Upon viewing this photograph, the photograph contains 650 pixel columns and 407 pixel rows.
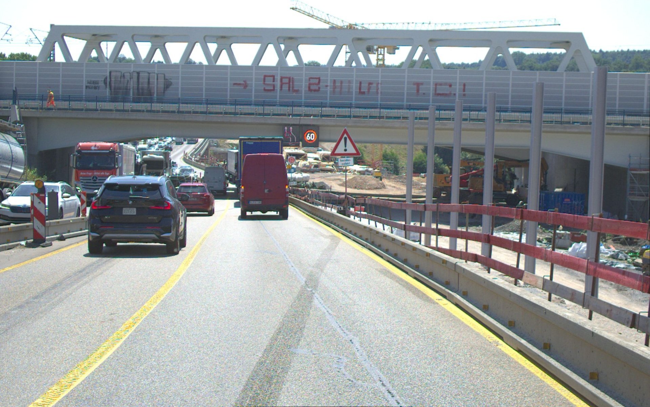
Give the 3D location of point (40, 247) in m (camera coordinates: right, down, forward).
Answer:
(-6.20, 1.04, 25.47)

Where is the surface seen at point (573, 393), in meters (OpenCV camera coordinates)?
(1.82, 1.40, 8.43)

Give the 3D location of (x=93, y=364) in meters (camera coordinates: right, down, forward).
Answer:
(-1.90, 1.35, 9.59)

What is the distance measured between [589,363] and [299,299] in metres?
6.98

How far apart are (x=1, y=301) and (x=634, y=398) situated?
917cm

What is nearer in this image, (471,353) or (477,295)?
(471,353)

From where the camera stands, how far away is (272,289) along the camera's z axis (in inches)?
646

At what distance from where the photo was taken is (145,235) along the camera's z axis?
882 inches

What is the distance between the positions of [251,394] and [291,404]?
473mm

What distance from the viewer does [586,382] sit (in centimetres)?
826

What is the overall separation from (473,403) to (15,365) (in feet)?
12.7

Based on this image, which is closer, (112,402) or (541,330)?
(112,402)

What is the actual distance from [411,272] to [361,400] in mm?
11375

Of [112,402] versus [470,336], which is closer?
[112,402]

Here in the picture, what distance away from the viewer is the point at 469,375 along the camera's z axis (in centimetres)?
921

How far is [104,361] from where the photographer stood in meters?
9.72

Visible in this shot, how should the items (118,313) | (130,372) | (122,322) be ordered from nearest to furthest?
(130,372) < (122,322) < (118,313)

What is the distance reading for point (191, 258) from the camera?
2250 centimetres

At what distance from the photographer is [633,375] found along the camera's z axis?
740 cm

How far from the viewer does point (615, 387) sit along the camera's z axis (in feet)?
25.5

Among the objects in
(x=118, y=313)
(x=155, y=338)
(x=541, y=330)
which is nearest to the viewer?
(x=541, y=330)

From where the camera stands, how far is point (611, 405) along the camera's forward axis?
7468 millimetres

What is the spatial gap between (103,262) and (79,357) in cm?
1144
